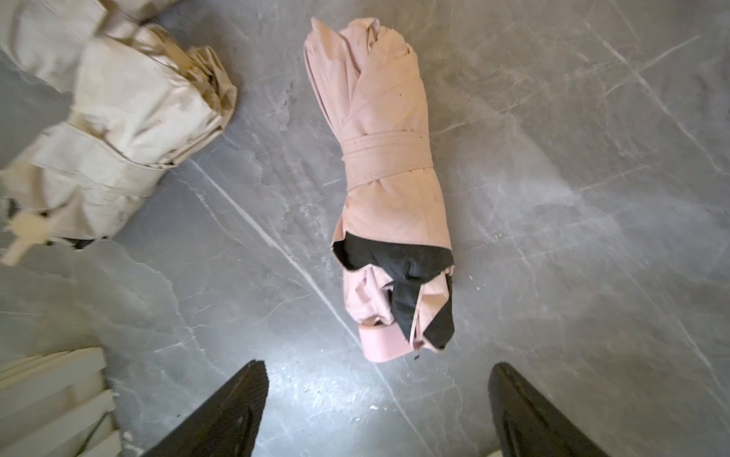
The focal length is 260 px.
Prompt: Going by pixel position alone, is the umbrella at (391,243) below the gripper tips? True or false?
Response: False

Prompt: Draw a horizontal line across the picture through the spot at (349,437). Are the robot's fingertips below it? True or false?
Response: False

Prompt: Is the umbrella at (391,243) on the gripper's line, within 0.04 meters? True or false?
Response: True

